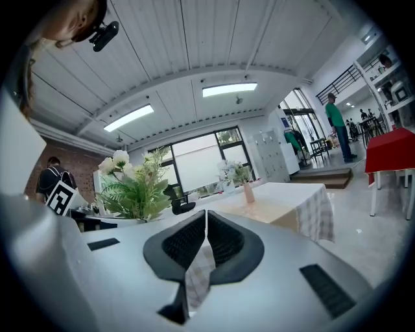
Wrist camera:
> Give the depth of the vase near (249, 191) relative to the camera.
0.62 m
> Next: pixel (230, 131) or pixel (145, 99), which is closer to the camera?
Pixel (145, 99)
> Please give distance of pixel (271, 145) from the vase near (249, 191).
2.84 m
